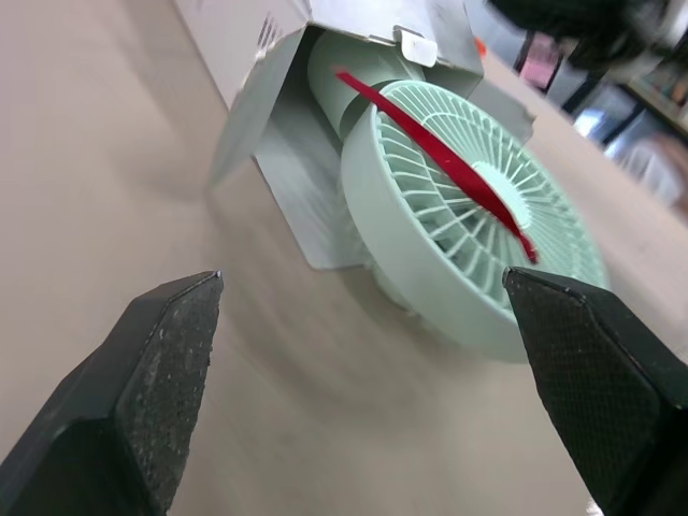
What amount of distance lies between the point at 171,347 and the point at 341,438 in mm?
103

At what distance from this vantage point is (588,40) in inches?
10.27

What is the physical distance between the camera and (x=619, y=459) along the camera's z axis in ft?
0.21

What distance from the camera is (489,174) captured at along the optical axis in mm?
212

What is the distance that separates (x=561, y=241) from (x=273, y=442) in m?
0.17

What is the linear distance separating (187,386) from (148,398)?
1.6 cm

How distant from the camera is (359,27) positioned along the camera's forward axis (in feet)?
0.70

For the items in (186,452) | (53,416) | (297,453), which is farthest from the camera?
(297,453)

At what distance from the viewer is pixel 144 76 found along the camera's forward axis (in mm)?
247

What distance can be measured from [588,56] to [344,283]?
0.724 ft

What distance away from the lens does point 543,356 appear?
8.5cm

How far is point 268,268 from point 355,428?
80mm

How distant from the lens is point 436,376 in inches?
7.76

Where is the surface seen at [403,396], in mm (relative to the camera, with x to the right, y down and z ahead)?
(25, 60, 182)

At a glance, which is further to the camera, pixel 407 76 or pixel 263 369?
pixel 407 76

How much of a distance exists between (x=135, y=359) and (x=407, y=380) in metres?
0.15

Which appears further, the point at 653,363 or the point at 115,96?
the point at 115,96

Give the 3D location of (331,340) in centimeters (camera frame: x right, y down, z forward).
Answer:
(-0.6, 3.6, 18.4)

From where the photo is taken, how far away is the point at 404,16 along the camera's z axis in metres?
0.25

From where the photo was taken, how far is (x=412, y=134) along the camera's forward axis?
183 mm

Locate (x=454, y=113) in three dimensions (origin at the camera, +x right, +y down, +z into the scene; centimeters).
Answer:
(5.6, -7.5, 21.9)

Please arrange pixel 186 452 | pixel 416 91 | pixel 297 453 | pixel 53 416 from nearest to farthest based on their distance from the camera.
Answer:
pixel 53 416 → pixel 186 452 → pixel 297 453 → pixel 416 91

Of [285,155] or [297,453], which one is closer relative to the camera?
[297,453]
